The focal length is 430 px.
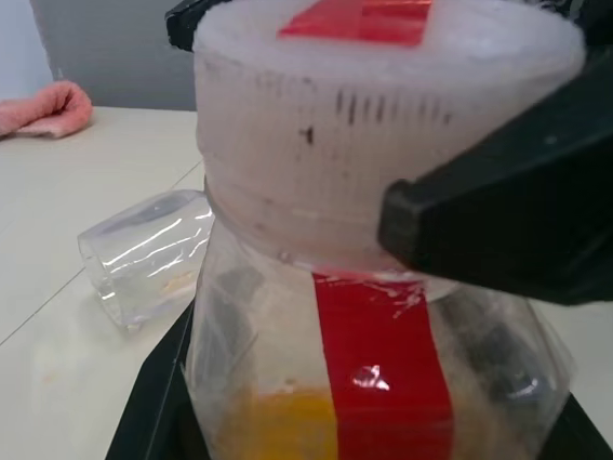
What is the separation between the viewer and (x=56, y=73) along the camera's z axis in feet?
2.441

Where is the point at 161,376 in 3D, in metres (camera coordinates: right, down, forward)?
(-0.021, 0.022, 0.062)

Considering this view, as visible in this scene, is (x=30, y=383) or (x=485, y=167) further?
(x=30, y=383)

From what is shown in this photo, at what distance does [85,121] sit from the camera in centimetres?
58.6

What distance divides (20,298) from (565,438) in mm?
313

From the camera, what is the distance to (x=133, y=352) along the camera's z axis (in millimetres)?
234

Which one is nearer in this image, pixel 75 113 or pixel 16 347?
pixel 16 347

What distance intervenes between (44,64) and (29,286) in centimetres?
64.2

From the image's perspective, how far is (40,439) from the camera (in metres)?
0.189

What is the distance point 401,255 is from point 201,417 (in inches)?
1.42

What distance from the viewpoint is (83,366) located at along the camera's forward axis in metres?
0.226

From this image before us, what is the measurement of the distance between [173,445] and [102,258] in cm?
18.4

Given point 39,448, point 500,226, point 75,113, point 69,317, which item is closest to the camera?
point 500,226

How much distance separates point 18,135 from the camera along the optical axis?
0.570m

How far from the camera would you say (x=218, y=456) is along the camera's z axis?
0.059 meters

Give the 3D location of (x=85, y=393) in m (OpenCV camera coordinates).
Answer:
(-0.113, 0.084, 0.211)

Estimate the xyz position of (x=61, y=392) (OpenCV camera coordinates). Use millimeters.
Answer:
(-127, 84, 212)

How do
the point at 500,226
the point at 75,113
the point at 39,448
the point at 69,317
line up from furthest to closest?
the point at 75,113
the point at 69,317
the point at 39,448
the point at 500,226

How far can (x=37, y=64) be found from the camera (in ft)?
2.421

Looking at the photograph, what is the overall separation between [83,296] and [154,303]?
0.074 metres

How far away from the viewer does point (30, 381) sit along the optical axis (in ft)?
0.714

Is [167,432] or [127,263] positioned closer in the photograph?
[167,432]
